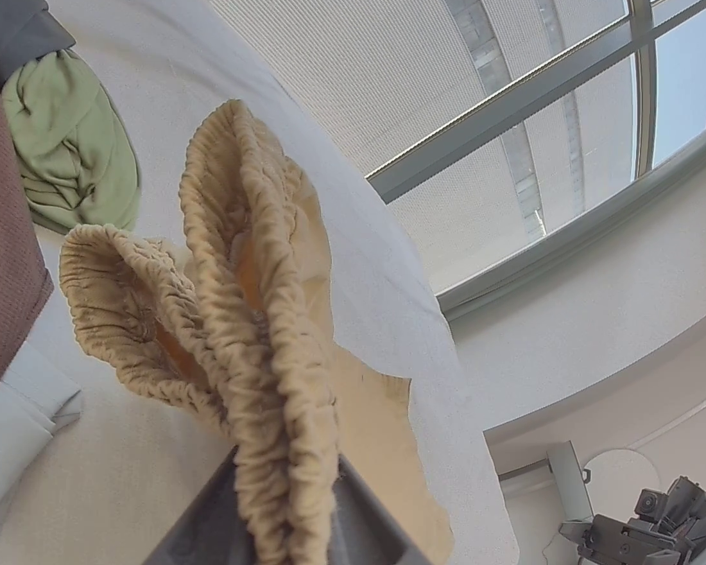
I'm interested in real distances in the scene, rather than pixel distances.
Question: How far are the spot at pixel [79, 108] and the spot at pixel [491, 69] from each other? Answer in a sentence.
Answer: The distance separating the spot at pixel [79, 108] and the spot at pixel [491, 69] is roughly 5 ft.

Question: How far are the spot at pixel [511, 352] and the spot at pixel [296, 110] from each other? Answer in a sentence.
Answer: The distance separating the spot at pixel [511, 352] and the spot at pixel [296, 110] is roughly 6 ft.

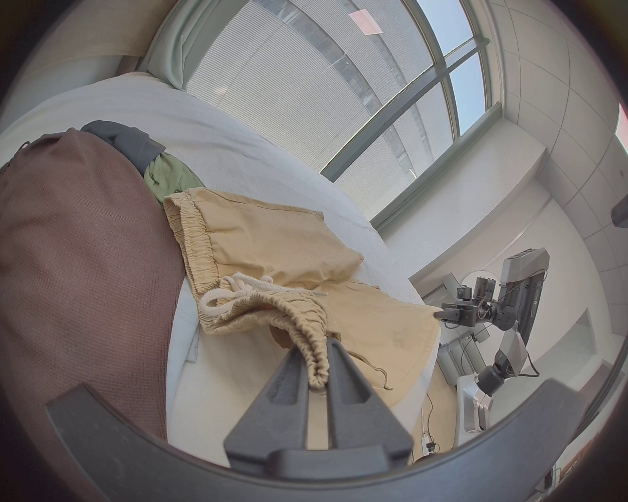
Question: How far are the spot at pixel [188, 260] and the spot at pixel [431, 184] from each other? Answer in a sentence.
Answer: The distance separating the spot at pixel [188, 260] and the spot at pixel [431, 184] is roughly 8 ft.

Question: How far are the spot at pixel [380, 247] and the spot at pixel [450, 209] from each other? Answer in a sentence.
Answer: The distance separating the spot at pixel [380, 247] and the spot at pixel [450, 209] is roughly 5 ft.

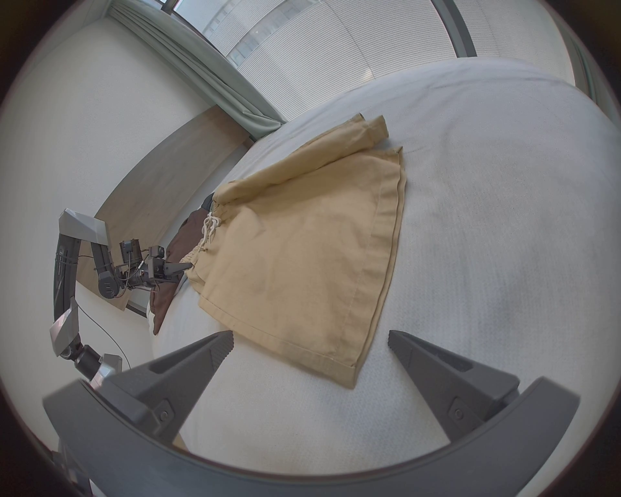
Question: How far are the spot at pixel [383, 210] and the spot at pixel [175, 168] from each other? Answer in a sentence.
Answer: The distance separating the spot at pixel [383, 210] and the spot at pixel [175, 168] is roughly 4 ft.

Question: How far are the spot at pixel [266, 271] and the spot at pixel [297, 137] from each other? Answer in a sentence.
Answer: The distance separating the spot at pixel [266, 271] and the spot at pixel [297, 137] is roughly 2 ft.

